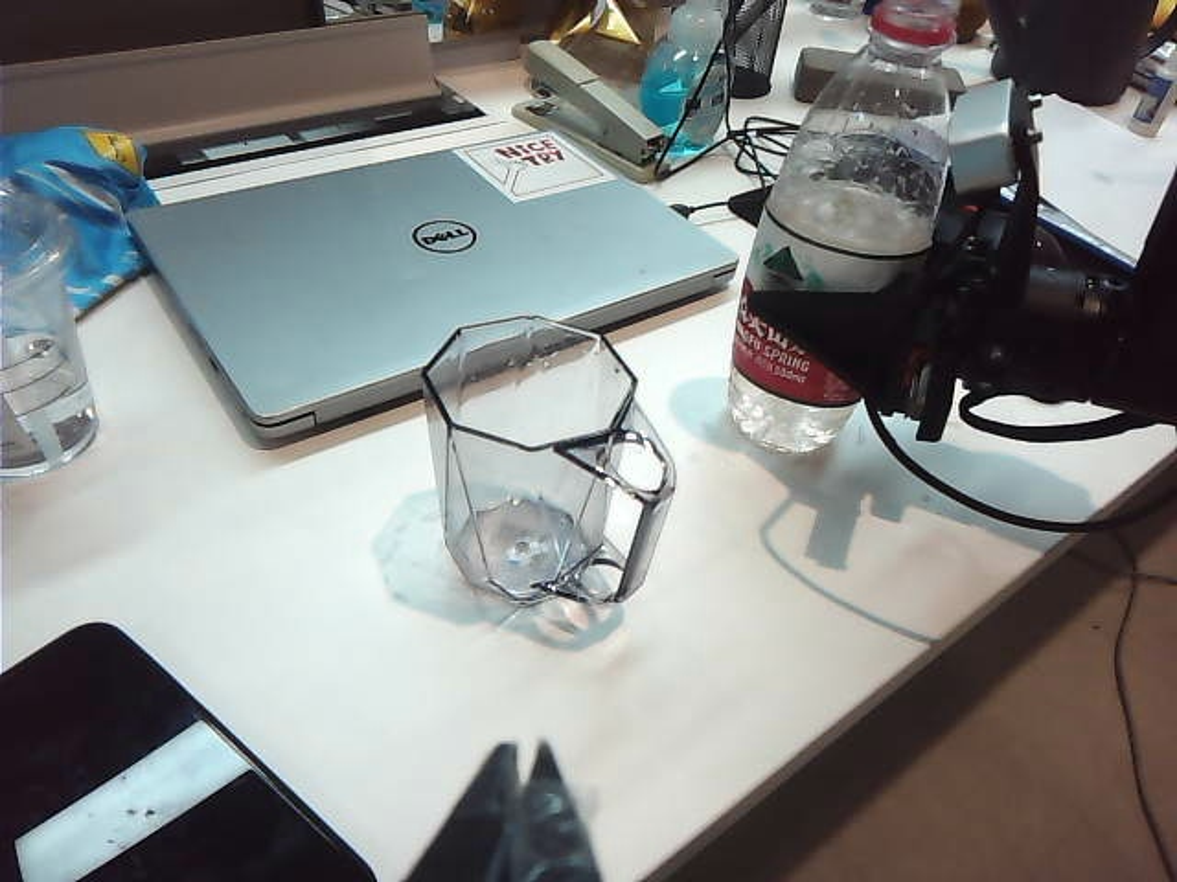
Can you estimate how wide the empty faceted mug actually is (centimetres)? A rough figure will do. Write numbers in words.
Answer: Nine centimetres.
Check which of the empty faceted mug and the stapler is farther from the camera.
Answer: The stapler.
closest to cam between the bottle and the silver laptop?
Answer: The bottle.
